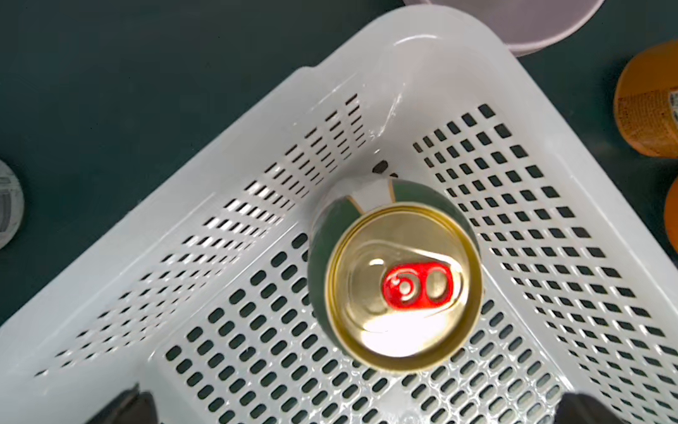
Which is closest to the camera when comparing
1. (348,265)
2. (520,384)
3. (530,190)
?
(348,265)

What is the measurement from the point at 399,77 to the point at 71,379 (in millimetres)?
187

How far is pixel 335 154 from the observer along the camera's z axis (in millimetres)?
210

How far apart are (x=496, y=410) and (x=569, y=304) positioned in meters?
0.09

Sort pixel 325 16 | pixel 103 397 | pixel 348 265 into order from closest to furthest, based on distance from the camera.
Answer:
pixel 348 265
pixel 103 397
pixel 325 16

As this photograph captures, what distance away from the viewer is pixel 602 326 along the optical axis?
8.04 inches

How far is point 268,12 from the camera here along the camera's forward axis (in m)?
0.24

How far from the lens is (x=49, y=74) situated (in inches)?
9.64

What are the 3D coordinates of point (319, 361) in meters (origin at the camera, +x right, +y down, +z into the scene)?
(-0.011, 0.083, 0.263)

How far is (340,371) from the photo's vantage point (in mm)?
264

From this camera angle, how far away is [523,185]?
17.9cm

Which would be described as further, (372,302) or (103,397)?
(103,397)

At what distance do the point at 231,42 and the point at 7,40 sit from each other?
124 mm

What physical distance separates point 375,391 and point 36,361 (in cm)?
17.6

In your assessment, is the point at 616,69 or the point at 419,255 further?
the point at 616,69

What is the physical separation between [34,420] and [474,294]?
182 mm

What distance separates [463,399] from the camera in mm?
272

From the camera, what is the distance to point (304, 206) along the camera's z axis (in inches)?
9.69

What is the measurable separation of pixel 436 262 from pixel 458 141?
73 mm

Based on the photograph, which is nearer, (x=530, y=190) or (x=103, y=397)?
(x=530, y=190)

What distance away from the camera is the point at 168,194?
0.15 m

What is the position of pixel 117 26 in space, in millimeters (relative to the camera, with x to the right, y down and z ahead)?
(-127, -100, 243)

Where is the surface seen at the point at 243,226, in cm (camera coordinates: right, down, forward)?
(-4.4, 0.5, 20.0)
